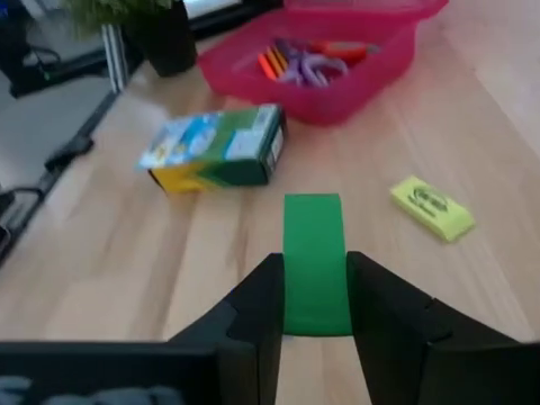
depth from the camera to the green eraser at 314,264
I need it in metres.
0.108
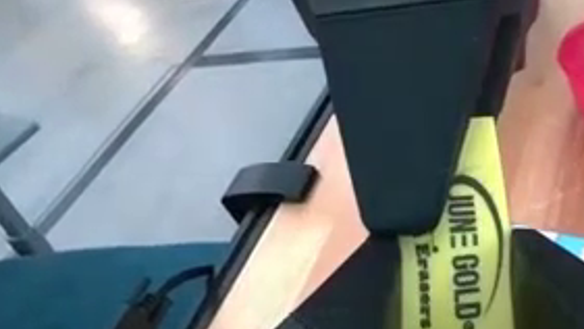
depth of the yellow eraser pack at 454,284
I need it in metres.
0.103
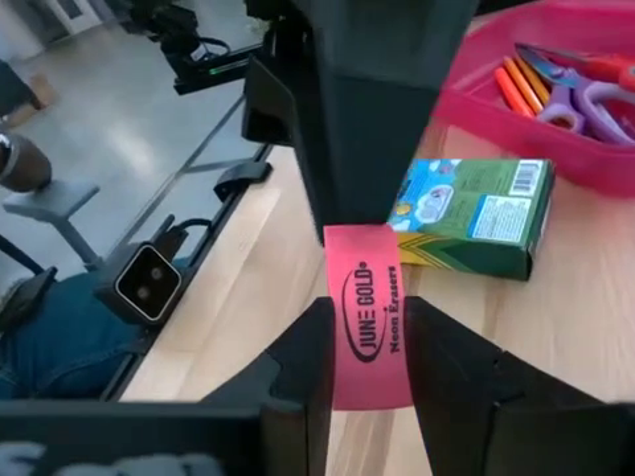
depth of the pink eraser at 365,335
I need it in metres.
0.104
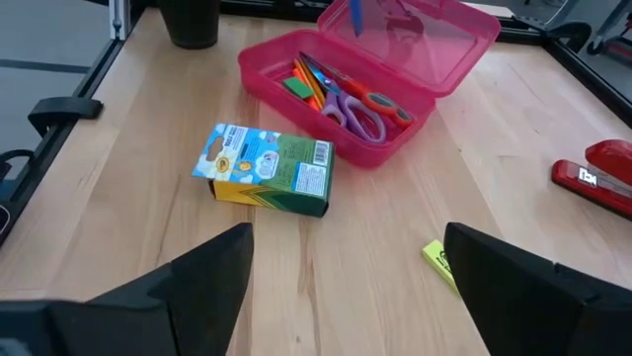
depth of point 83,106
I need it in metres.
0.328
